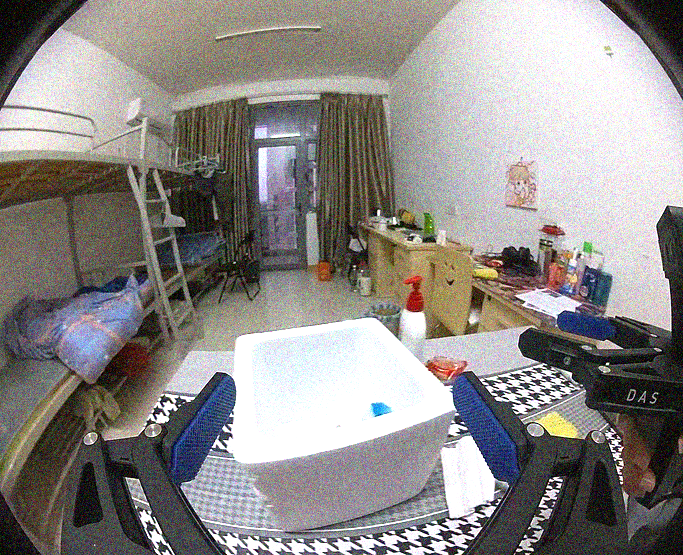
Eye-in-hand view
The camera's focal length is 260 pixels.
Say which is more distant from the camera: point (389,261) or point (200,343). point (389,261)
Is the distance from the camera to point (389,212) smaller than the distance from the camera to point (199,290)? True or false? false
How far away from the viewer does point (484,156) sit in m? approx. 1.55 m
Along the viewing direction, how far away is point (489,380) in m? approx. 0.43 m
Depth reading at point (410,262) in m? approx. 1.83 m
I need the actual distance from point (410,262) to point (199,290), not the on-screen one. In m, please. approx. 2.41 m
